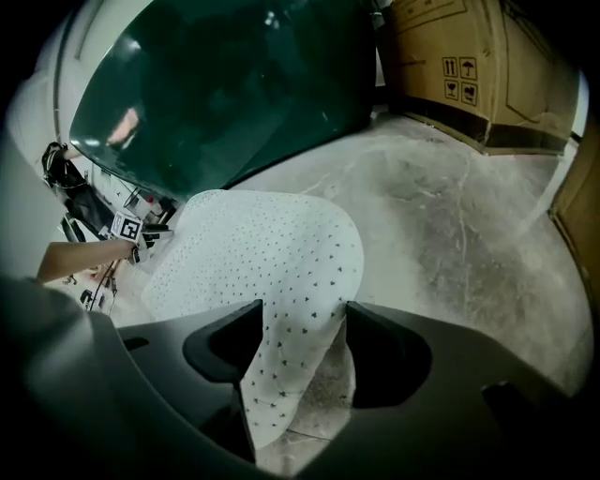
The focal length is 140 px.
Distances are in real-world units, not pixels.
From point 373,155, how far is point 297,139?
0.20 m

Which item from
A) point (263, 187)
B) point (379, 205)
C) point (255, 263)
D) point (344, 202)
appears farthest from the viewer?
point (263, 187)

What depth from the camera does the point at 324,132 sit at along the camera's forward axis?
12.89 inches

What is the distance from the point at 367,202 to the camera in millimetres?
179

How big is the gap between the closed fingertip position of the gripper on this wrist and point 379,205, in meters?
0.15

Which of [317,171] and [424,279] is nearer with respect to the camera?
[424,279]

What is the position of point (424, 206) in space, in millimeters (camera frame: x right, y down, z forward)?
(151, -34, 139)

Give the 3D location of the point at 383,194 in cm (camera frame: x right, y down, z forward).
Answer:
(11.5, -5.5, 17.5)

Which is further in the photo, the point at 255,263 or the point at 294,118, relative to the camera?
the point at 294,118

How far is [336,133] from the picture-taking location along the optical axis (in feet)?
1.10

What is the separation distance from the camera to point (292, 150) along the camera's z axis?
0.36m

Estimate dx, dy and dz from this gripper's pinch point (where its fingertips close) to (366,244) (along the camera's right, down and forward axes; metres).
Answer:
(0.078, -0.043, 0.039)

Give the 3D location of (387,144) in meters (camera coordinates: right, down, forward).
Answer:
(0.190, -0.196, 0.249)

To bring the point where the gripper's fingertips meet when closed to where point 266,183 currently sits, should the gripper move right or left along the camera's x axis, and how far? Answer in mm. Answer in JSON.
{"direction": "left", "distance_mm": 77}

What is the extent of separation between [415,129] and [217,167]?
1.827ft

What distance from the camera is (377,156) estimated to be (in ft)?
0.77

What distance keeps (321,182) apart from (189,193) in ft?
1.53

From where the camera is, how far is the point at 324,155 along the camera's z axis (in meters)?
0.31

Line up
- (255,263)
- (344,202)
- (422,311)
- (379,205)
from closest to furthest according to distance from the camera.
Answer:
1. (422,311)
2. (255,263)
3. (379,205)
4. (344,202)

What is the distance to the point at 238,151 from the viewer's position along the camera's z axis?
0.33 metres

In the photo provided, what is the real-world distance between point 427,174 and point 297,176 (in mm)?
240

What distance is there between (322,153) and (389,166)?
0.584ft

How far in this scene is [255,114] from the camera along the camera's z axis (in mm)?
264

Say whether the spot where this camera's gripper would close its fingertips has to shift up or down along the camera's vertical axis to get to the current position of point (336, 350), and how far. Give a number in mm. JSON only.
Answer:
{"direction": "down", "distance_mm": 48}

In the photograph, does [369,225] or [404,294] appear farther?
[369,225]

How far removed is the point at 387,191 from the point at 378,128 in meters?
0.30

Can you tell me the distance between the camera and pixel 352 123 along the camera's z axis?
32.0 centimetres
